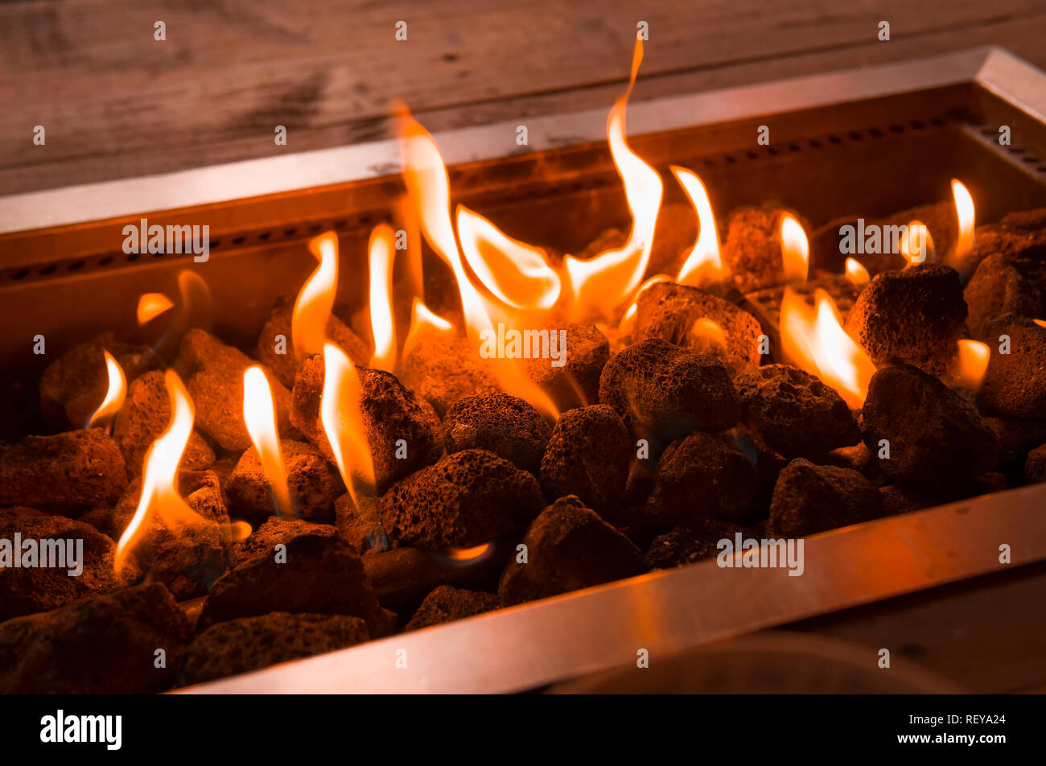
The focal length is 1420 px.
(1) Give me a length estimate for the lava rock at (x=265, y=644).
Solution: It's 2.7 inches long.
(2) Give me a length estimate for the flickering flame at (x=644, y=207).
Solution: It's 6.0 inches long.
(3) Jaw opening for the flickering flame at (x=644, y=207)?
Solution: roughly 1.9 inches
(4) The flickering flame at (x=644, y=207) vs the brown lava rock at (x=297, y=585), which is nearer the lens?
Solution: The brown lava rock is nearer the lens.
